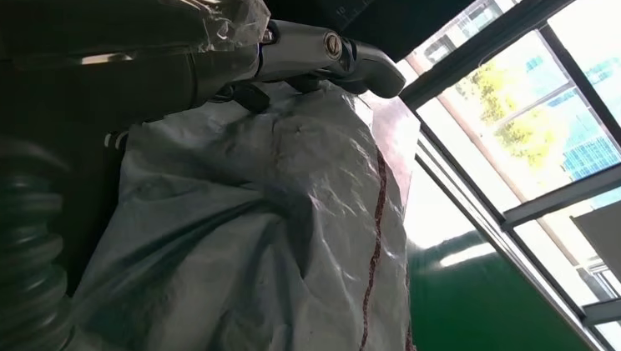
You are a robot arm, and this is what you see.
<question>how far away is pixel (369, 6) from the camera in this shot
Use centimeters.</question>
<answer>Estimated at 34.6 centimeters.</answer>
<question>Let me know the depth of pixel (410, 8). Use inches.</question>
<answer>Looks like 13.2 inches.</answer>
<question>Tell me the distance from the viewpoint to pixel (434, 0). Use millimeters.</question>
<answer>About 324 millimeters from the camera.</answer>
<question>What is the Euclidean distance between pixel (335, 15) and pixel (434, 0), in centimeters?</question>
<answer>Around 9.5 centimeters, point to point.</answer>
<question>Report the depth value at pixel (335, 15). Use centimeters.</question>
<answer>36.3 centimeters, roughly.</answer>
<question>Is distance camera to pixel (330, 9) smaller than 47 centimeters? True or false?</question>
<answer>true</answer>
